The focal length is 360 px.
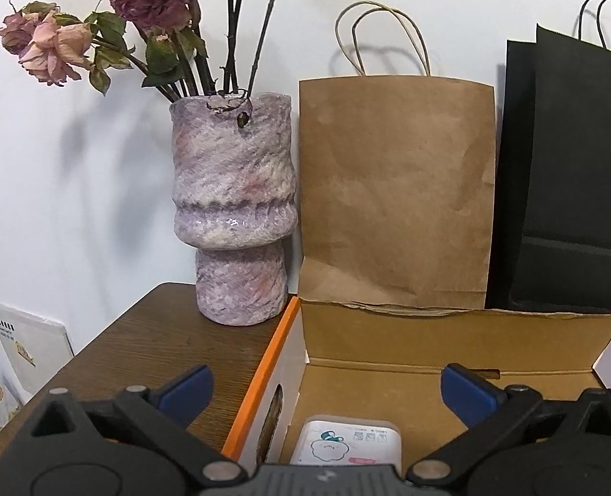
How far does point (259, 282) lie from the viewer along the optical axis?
377mm

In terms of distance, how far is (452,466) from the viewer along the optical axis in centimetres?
5.5

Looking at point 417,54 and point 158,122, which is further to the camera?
point 158,122

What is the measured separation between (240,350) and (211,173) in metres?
0.174

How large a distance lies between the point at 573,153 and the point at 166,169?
490mm

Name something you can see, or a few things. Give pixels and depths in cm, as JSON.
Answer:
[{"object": "white cotton-bud container", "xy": [349, 441], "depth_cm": 18.2}, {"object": "open cardboard box", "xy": [426, 338], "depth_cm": 29.0}, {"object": "brown paper bag", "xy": [395, 189], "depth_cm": 34.4}, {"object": "purple vase", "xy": [234, 208], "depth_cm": 33.1}]

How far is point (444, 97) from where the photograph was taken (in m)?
0.312

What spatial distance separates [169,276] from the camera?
20.77 inches

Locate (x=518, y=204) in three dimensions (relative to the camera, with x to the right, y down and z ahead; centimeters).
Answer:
(19.7, -4.4, 29.1)

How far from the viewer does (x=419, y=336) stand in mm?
291

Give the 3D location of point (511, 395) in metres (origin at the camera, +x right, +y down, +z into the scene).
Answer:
(0.060, 0.043, 0.086)

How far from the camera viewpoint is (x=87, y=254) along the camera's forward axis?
22.21 inches

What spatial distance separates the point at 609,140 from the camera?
9.12 inches

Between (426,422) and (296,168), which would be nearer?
(426,422)

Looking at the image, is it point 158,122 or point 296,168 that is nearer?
point 296,168

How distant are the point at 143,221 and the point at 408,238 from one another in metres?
0.387

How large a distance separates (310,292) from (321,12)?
33.2 cm

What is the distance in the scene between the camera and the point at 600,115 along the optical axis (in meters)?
0.229
